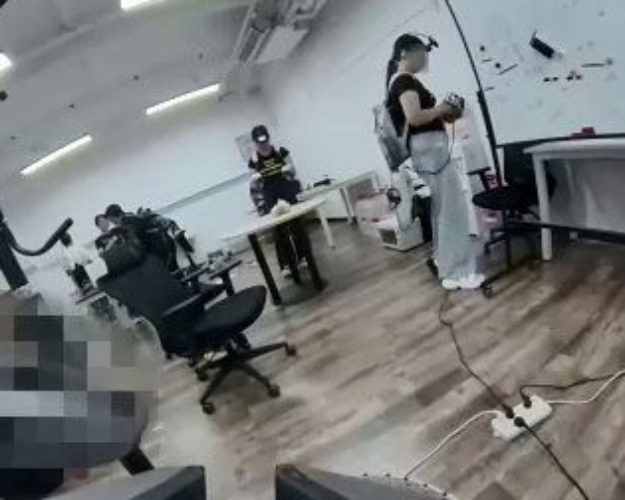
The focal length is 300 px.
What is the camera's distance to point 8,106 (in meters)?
2.62

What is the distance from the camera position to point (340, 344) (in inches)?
68.91

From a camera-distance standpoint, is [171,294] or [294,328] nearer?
[171,294]

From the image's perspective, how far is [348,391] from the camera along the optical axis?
132.4cm

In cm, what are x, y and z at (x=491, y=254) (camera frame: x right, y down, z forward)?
(141.4, -0.8, 234.1)

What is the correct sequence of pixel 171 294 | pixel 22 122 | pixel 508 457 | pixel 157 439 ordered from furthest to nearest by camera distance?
pixel 22 122
pixel 171 294
pixel 157 439
pixel 508 457

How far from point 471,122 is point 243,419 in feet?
9.90

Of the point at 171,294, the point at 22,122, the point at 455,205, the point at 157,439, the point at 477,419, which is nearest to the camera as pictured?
the point at 477,419

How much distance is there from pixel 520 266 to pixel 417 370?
1.25m

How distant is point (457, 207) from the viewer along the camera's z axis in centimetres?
201.4

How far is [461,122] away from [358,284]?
174.7cm

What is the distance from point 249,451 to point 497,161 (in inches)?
82.68

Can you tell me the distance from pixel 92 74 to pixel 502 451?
5.31 m

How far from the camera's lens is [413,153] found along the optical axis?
2000mm

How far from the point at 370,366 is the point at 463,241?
3.701 ft

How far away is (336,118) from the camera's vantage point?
4439 millimetres

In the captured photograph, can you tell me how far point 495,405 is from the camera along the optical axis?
1.00 m

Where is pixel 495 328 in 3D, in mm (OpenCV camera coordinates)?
(952, 357, 1460)

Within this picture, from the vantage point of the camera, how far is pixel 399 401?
1170 mm

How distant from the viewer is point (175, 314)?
1.28 metres

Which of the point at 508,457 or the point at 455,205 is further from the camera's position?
the point at 455,205

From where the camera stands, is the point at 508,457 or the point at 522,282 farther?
the point at 522,282

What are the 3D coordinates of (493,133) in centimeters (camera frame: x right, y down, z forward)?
(103.3, -68.4, 167.4)
